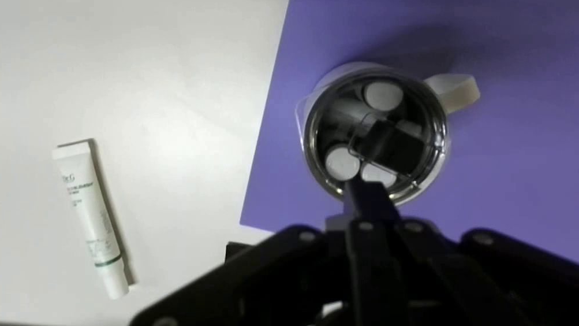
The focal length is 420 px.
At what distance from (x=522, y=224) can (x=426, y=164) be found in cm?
16.6

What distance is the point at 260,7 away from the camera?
0.326 meters

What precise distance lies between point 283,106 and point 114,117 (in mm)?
144

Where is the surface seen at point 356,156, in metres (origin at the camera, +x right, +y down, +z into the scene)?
(0.040, -0.004, 0.254)

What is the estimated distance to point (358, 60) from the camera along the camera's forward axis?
0.331 metres

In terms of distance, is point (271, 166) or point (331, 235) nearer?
point (331, 235)

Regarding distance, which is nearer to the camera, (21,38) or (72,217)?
(21,38)

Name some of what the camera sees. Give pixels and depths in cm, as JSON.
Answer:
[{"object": "tube", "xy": [92, 218], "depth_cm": 36.6}, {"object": "lid", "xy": [345, 113], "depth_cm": 24.7}]

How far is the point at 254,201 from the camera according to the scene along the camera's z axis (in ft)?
1.212

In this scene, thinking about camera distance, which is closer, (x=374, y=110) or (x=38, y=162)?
(x=374, y=110)

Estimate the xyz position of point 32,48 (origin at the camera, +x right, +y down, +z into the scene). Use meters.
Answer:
(-0.210, -0.093, 0.346)

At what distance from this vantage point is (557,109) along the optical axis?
33.2 centimetres

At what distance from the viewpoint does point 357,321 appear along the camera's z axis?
80 millimetres

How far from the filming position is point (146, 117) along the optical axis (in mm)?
356

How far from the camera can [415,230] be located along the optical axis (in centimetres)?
12.6

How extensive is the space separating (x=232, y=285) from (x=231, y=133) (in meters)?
0.265

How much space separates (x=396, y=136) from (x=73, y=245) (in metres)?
0.315

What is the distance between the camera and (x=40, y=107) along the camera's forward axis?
0.359 metres
